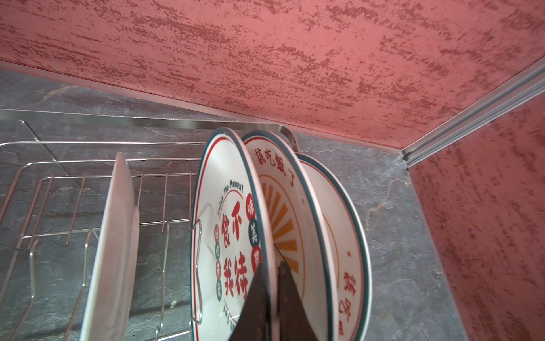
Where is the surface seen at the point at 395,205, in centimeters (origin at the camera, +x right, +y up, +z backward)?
(25.8, -7.6, -39.1)

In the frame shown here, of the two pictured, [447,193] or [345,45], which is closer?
[345,45]

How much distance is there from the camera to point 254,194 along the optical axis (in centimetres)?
8.8

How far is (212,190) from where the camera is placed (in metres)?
0.18

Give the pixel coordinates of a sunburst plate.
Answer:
(283, 224)

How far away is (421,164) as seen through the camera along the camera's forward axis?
49.5 cm

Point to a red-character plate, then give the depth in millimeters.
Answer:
(224, 236), 159 millimeters

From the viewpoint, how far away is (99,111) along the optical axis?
30.3 centimetres

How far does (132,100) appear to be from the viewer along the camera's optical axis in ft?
1.08

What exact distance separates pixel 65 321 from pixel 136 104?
28.1cm

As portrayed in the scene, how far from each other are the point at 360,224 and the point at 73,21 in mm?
419

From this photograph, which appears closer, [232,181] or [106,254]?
[106,254]

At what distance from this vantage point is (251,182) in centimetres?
9.2

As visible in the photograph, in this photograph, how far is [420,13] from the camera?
0.810 ft

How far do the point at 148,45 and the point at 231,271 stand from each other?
1.051 ft

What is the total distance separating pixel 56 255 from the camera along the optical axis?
0.22 metres

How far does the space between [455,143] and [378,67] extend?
11.24 inches

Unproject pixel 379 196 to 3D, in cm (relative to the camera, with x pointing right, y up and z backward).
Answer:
(22.4, -5.9, -38.9)
